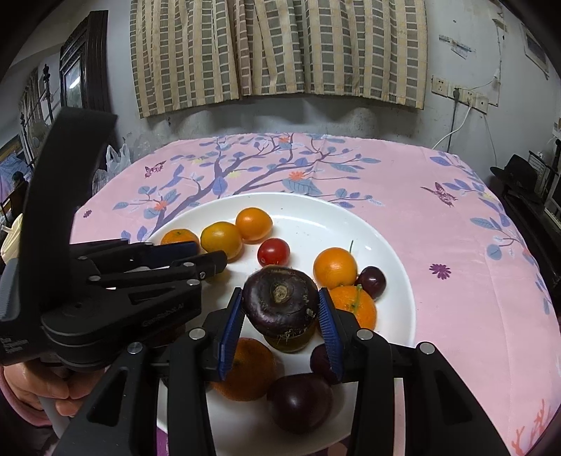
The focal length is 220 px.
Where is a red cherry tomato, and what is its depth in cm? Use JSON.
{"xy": [273, 250], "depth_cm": 18.9}
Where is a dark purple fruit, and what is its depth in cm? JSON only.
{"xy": [301, 401], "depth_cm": 8.9}
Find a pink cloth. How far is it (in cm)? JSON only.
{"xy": [441, 201], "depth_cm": 28.0}
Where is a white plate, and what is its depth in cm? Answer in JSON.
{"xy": [312, 225], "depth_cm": 23.5}
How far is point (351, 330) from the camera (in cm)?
8.2
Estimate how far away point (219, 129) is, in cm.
99.0
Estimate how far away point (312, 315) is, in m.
0.11
